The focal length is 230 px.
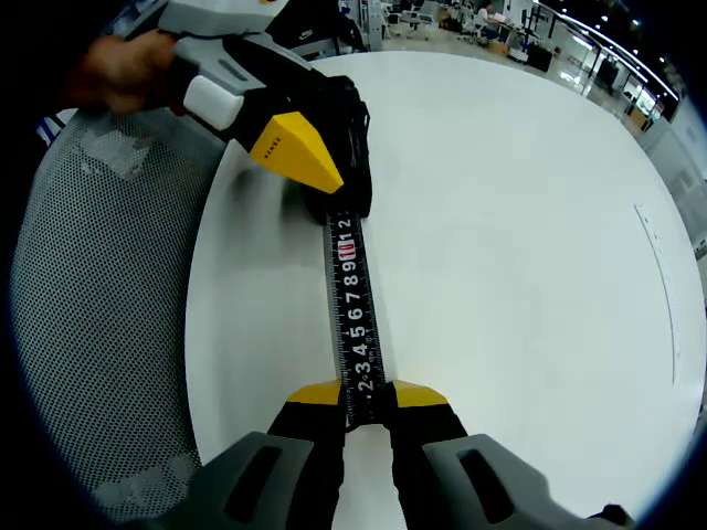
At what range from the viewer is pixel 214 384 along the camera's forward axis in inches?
5.04

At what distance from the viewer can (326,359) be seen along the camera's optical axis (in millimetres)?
133

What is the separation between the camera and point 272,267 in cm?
15.7

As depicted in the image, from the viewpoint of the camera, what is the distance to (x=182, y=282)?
171 mm

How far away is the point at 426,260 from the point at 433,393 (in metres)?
0.089

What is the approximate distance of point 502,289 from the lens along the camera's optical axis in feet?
0.459

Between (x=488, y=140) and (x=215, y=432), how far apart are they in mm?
361

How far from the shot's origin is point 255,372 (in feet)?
0.430

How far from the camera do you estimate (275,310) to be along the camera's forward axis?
0.146 metres

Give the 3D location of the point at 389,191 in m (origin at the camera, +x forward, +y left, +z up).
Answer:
(0.174, -0.021, 0.063)

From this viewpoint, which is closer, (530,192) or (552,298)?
(552,298)

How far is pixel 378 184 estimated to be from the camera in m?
0.177

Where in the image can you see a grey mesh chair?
(101, 277)

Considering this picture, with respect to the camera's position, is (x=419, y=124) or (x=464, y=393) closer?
(x=464, y=393)

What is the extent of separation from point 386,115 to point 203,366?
11.52 inches

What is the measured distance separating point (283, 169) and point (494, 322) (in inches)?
6.07

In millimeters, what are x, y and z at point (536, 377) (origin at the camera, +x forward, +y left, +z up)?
(115, -118, -71)

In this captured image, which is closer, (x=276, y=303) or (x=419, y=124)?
(x=276, y=303)
